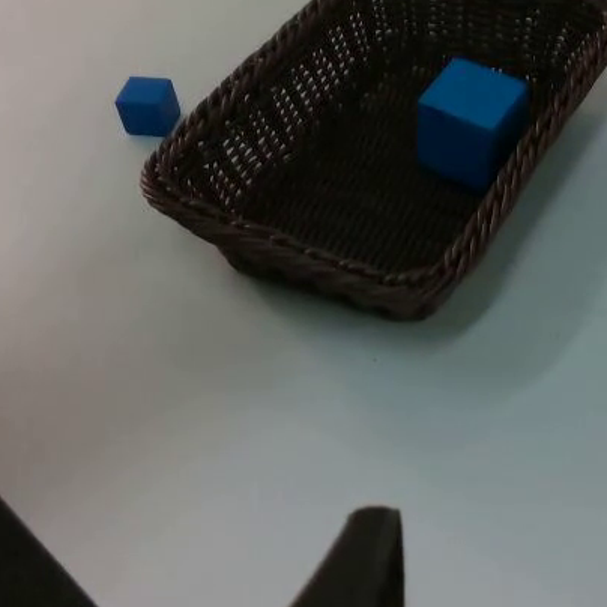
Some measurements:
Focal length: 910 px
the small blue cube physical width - 40 mm
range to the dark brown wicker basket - 450 mm
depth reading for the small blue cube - 598 mm
